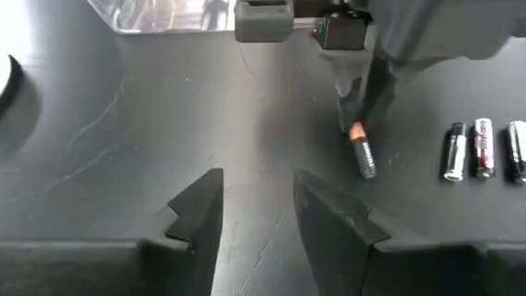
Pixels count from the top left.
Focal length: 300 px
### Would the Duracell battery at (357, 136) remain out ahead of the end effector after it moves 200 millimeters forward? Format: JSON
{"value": false}

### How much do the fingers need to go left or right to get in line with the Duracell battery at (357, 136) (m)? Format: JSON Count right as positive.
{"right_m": 0.08}

